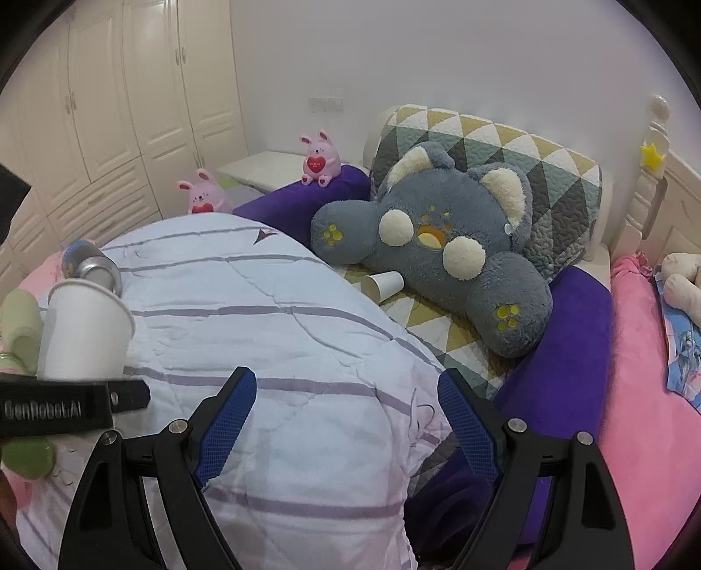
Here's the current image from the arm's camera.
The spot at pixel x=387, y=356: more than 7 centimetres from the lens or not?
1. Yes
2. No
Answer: 1
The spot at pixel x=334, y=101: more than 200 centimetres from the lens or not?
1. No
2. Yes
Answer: 1
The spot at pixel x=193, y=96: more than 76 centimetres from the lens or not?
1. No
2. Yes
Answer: 2
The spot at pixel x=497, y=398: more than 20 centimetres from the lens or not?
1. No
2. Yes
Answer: 2
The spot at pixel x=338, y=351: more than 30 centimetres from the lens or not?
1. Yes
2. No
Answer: 2
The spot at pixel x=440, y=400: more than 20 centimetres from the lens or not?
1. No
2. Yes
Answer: 1
